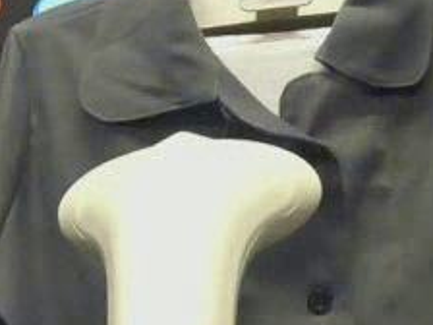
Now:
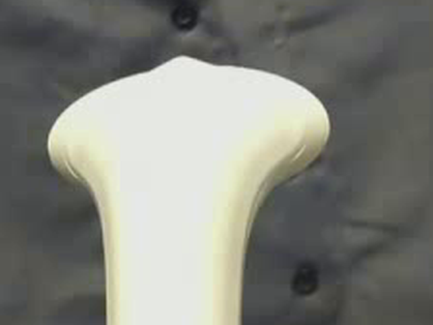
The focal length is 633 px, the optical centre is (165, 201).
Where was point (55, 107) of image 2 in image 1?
out of view
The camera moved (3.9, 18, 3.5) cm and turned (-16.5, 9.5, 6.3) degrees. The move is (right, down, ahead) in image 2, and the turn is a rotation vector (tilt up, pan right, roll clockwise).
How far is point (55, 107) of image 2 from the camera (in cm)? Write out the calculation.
Same point in image 1: out of view, so can't triangulate
Depth ≈ 37.0 cm
